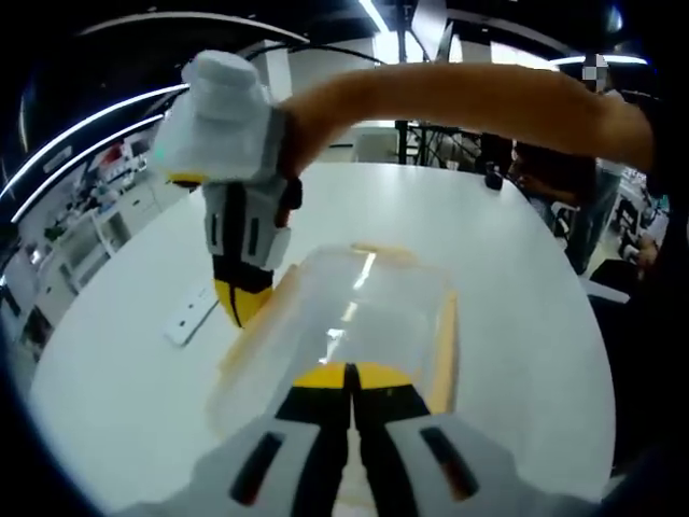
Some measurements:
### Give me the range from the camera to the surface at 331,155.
Approx. 3892 millimetres

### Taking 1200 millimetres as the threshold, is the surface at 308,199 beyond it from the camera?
No

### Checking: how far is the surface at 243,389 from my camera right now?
Approx. 184 millimetres

